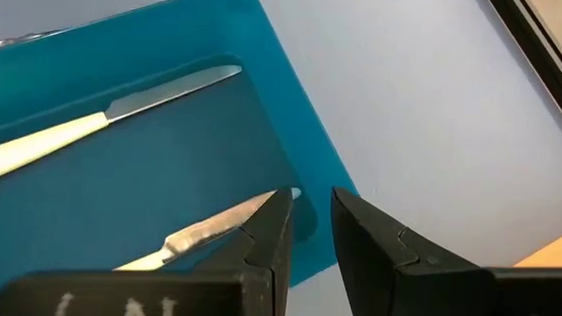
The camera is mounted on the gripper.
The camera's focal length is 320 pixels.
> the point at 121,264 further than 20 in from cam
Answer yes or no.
No
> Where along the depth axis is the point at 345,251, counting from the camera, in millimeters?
91 mm
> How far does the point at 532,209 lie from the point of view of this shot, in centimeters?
28.7 cm
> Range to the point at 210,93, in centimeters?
26.1 cm
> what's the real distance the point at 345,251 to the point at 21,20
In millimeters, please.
303 mm
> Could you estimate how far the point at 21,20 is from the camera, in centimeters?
25.1 cm
